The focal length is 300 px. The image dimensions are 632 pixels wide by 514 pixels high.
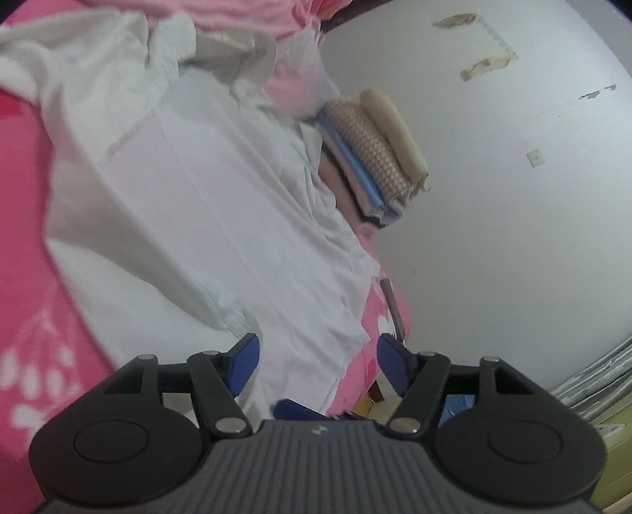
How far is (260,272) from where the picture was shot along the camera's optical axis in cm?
26.6

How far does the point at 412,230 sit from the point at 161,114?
138.4 centimetres

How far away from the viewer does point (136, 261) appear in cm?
15.8

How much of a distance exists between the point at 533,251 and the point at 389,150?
1175mm

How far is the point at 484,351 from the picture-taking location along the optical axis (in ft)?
4.47

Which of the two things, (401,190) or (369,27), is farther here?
(369,27)

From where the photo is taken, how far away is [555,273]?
3.891 ft

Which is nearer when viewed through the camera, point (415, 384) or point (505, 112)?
point (415, 384)

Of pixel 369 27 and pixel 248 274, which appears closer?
pixel 248 274

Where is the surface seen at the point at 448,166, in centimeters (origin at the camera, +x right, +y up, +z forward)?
(67.6, 53.9, 135.8)

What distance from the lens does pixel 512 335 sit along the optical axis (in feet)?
4.26

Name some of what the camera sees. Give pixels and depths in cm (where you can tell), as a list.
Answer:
- white shirt (221,205): 25.8 cm
- white wall (514,217): 125.8 cm
- pink bed sheet (24,245)

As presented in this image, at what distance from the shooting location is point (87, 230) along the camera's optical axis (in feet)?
0.43

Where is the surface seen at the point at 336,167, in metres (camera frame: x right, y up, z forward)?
(0.042, 0.232, 0.635)

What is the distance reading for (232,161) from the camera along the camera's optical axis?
0.993ft

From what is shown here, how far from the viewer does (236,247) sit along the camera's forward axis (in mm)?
251

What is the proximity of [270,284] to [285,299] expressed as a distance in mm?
22

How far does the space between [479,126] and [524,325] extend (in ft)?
3.56
